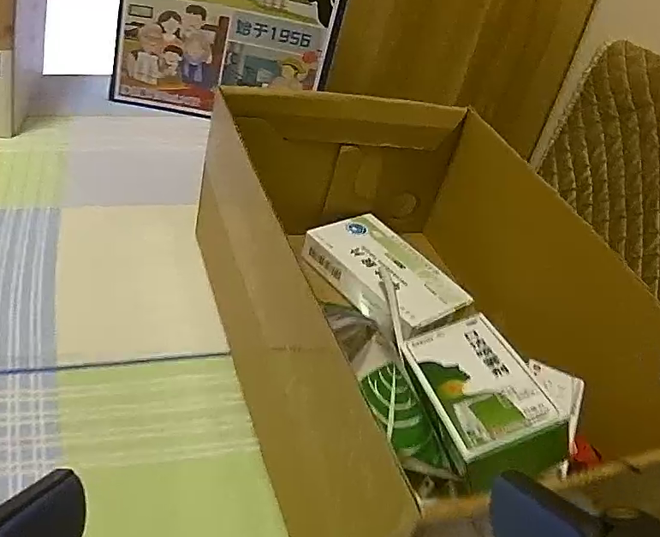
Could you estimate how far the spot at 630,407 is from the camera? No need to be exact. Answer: 0.36 m
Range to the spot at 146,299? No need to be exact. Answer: 0.43 m
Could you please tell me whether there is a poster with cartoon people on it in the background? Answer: Yes, there is a poster showing cartoon people in the background.
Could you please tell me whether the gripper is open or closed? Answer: The gripper is open.
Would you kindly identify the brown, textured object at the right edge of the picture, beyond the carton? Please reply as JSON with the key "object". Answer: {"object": "quilted fabric item"}
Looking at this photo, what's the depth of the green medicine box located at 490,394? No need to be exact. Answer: 0.32 m
